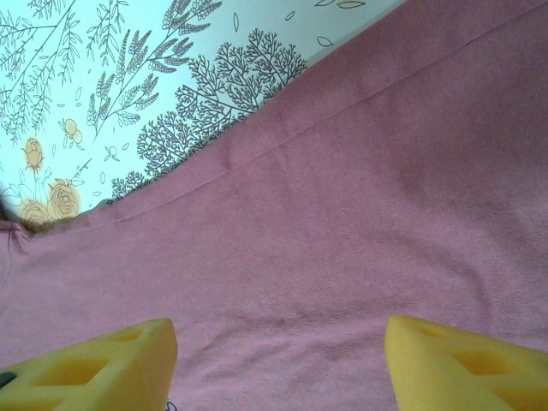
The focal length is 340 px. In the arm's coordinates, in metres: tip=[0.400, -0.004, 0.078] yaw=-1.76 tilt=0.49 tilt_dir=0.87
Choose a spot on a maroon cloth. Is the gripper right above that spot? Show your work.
Maroon cloth: at (381, 193)
Where the gripper would land: (339, 256)
Offset right in the image ≈ 0.018 m
Offset up in the image ≈ 0.030 m
Image right, in the arm's axes = (cos(yaw), sin(yaw)) = (cos(-1.76), sin(-1.76)) = (-0.188, -0.982)
Image up, in the arm's axes = (-sin(yaw), cos(yaw)) = (0.982, -0.188)
Move = offset right × image right + offset up × image up = 0.018 × (-0.188, -0.982) + 0.030 × (0.982, -0.188) = (0.026, -0.023) m
Goal = tip + move = (0.400, -0.004) + (0.026, -0.023) = (0.426, -0.027) m
Distance to move = √(0.026² + (-0.023)²) = 0.035 m
Lined up (within 0.02 m)? 0.035 ≥ 0.02, so no
